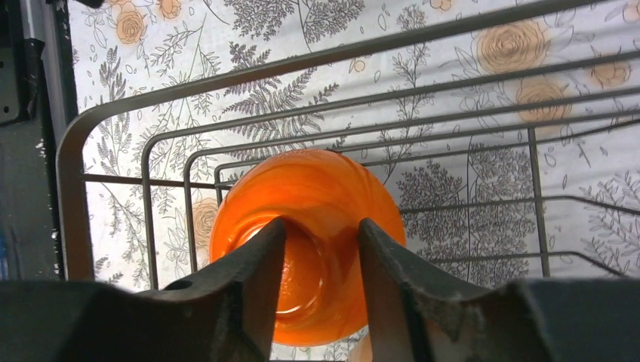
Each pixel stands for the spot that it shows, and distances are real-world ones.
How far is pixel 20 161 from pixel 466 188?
37.3 cm

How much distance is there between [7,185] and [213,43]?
9.19 inches

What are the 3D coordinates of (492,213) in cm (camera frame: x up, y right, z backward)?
(-1.8, 10.5, -20.2)

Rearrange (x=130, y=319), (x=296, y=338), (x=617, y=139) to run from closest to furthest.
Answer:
(x=130, y=319) → (x=296, y=338) → (x=617, y=139)

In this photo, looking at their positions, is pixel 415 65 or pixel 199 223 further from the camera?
pixel 199 223

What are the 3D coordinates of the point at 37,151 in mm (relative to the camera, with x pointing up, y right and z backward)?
(30, -254, -286)

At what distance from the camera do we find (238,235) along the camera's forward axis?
5.93 inches

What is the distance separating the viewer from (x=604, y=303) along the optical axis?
32 mm

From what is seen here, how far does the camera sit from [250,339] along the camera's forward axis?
0.258 feet

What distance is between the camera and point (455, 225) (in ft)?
0.681

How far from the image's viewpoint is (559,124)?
19.3 cm

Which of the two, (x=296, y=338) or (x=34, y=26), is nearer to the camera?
(x=296, y=338)

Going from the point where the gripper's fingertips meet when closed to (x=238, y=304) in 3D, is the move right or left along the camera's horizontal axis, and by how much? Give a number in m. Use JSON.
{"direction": "left", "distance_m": 0.017}

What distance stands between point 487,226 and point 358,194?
10.4 cm

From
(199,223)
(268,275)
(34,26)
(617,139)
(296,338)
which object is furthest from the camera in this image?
(34,26)

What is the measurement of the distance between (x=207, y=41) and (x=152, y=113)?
0.237ft

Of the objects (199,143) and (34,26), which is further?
(34,26)

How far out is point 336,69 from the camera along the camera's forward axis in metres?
0.225

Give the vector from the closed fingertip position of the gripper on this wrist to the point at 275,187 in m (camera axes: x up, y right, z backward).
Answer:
(0.017, -0.021, 0.000)

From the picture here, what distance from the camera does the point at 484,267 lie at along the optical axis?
20.3 centimetres

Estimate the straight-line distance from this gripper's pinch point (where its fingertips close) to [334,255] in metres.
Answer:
0.016

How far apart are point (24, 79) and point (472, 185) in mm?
378

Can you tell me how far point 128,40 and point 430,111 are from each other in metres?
0.246

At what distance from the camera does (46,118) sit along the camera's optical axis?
0.288 meters

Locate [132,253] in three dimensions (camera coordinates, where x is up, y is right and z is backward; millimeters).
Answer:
(-56, -156, -265)

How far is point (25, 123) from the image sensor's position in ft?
0.950

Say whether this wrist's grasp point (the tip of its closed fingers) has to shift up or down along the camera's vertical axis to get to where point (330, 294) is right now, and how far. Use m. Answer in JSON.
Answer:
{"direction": "down", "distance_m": 0.030}
